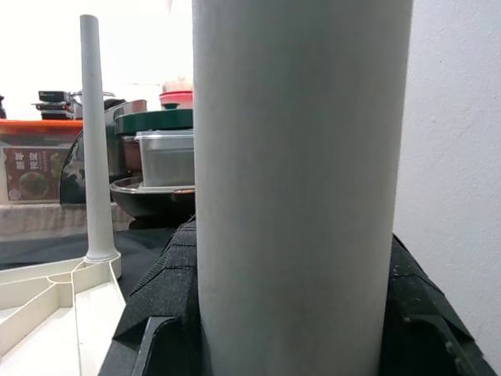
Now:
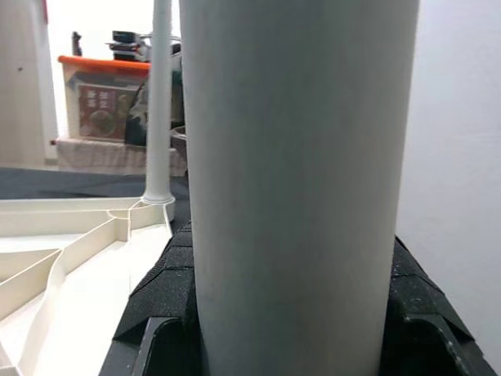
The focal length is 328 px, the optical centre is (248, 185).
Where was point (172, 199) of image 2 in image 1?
[118, 254]
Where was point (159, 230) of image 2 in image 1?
[107, 288]
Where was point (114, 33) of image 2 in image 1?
[41, 93]
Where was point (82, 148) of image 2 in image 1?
[11, 214]
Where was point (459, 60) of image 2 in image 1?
hidden
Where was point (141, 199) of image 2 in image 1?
[84, 260]
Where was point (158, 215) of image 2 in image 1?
[104, 273]
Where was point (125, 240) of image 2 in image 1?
[69, 306]
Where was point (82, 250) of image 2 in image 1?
[20, 325]
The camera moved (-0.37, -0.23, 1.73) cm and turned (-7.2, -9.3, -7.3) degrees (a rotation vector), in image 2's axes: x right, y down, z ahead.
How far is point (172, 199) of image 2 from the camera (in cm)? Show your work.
In image 1: (118, 254)
Lens distortion: small
With the camera's turn undone = (118, 254) rotated by (7.2, 9.3, 7.3) degrees = (173, 197)
Shift in y = 197 - 199 = -2 px, too small to triangulate
Estimated depth: about 54.0 cm
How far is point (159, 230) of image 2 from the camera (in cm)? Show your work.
In image 1: (107, 288)
Lens distortion: small
With the camera's turn undone = (107, 288) rotated by (7.2, 9.3, 7.3) degrees = (161, 226)
Shift in y = 226 - 230 = -4 px, too small to triangulate
Estimated depth: about 48.7 cm
